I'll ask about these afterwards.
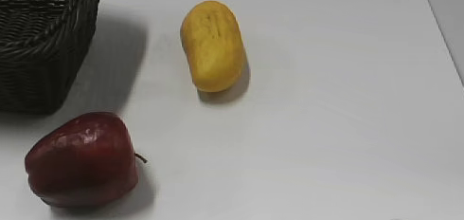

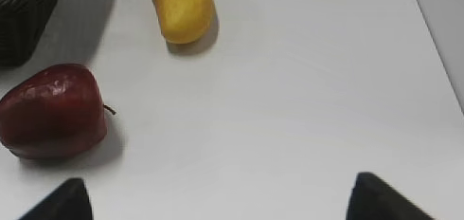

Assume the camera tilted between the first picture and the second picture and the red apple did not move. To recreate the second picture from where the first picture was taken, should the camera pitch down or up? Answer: down
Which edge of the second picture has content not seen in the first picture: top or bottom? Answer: bottom
